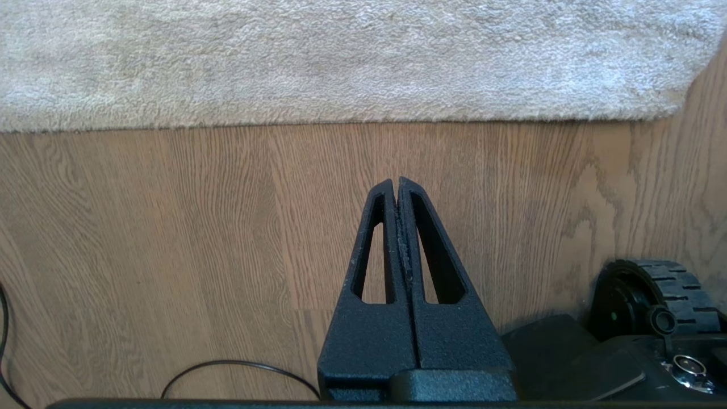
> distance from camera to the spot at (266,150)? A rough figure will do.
0.45m
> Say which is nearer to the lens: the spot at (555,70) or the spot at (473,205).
the spot at (555,70)
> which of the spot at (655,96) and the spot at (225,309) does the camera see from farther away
the spot at (225,309)
